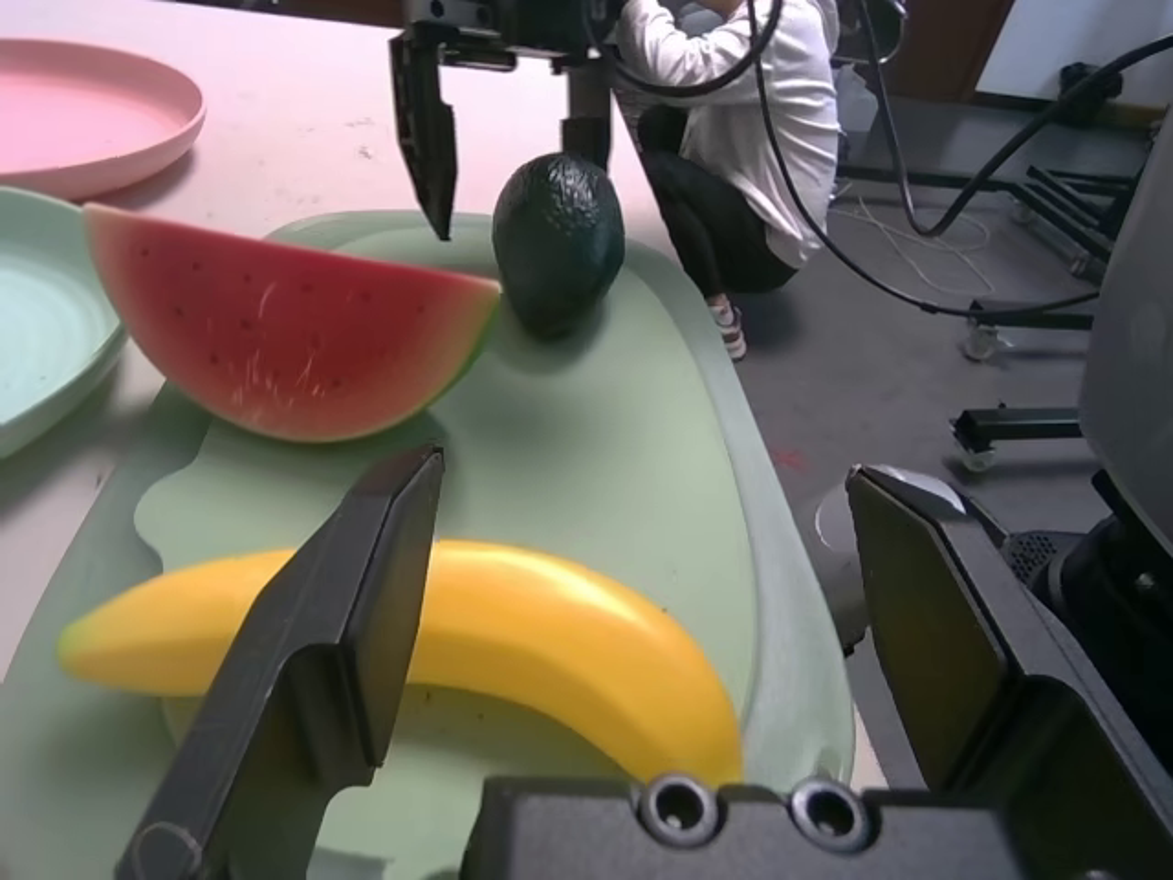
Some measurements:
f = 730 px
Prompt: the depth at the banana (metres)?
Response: 0.159 metres

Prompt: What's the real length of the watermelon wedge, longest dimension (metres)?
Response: 0.101 metres

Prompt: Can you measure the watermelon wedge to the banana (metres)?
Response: 0.103 metres

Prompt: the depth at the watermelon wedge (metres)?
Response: 0.206 metres

